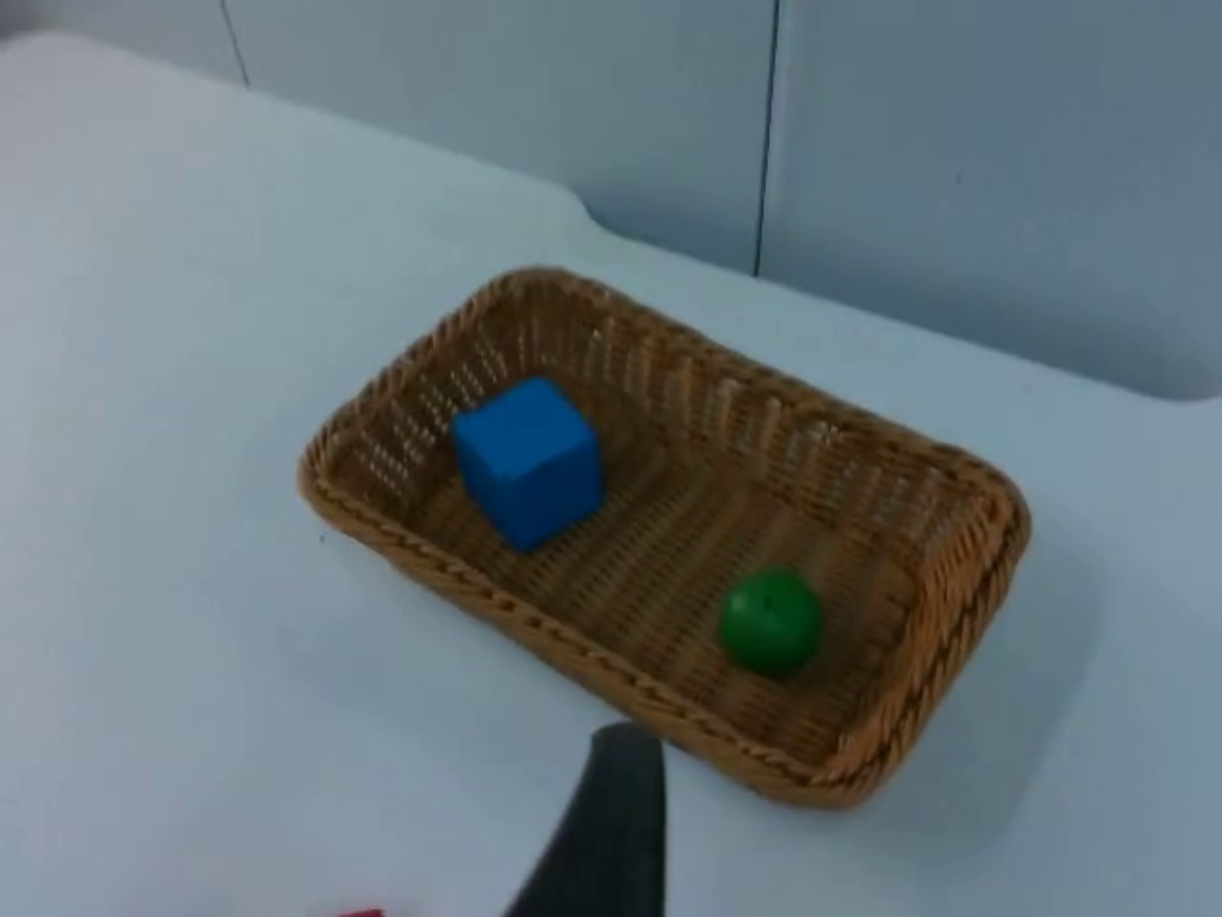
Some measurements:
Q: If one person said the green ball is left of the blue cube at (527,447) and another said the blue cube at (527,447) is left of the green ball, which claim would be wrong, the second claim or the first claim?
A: the first claim
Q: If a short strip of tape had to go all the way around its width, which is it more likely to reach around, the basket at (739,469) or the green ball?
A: the green ball
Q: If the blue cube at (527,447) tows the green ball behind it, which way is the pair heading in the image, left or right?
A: left
